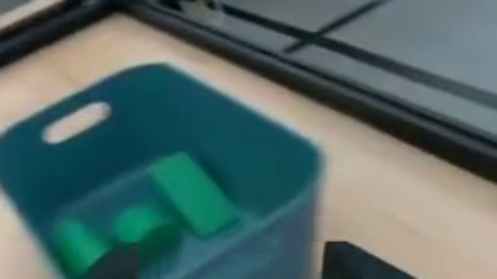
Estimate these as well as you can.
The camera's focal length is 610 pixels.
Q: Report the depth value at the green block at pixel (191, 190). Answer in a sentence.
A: By my estimate, the green block at pixel (191, 190) is 39.6 cm from the camera.
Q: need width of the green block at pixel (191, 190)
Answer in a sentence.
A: The breadth of the green block at pixel (191, 190) is about 3.1 cm.
